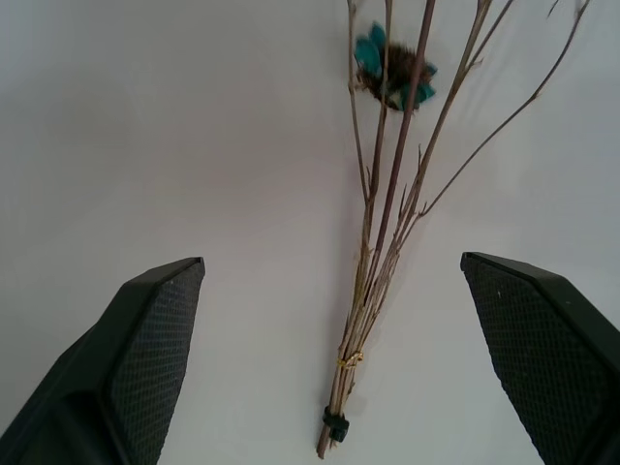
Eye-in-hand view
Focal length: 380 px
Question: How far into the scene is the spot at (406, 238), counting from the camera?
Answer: 6.6 inches

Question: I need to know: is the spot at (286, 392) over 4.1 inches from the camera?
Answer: yep

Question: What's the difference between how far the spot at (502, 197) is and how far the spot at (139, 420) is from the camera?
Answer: 3.7 inches

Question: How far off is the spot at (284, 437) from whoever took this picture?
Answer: 7.2 inches

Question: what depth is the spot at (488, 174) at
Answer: 6.3 inches

